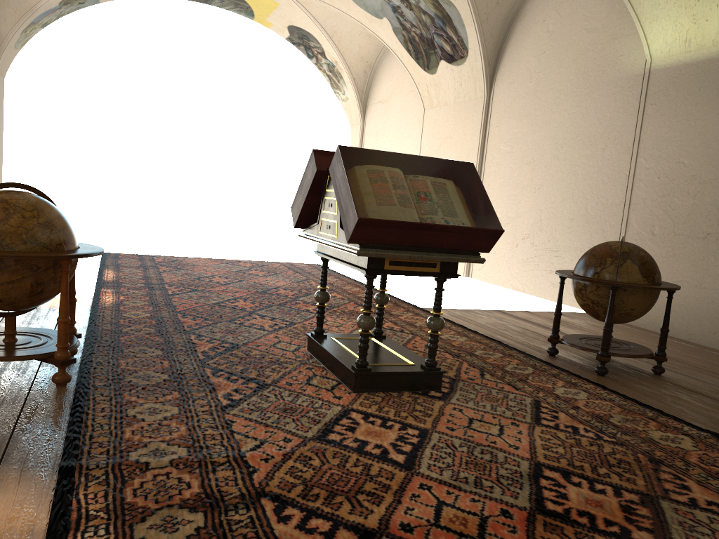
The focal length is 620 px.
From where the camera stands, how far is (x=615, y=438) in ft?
14.8

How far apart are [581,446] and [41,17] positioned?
1940 centimetres

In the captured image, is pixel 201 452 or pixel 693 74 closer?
pixel 201 452

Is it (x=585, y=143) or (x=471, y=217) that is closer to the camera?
(x=471, y=217)

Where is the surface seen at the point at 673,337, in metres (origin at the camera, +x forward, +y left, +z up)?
(9.13, -4.60, -0.82)

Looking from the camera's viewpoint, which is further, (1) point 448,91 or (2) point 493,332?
(1) point 448,91

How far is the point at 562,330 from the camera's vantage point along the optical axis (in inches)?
350

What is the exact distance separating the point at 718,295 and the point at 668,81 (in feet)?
11.1

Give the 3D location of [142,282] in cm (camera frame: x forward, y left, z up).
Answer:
(937, 326, -1)

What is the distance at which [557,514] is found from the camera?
3.25m

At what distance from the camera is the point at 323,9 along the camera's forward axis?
60.0 feet

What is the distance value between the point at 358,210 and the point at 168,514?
244 cm

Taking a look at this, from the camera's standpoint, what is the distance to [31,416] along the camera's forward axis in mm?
3950

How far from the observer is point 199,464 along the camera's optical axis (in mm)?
3425

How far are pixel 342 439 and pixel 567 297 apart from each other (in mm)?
8553

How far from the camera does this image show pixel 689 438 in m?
4.64

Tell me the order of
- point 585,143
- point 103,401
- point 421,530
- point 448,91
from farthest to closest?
1. point 448,91
2. point 585,143
3. point 103,401
4. point 421,530

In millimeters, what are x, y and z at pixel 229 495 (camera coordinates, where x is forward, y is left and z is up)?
(3126, 651, -1075)

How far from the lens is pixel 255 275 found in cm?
1136

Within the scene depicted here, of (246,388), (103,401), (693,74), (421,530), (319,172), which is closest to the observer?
(421,530)

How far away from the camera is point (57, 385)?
4552 millimetres

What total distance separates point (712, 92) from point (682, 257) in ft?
7.70

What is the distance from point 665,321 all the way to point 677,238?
316cm
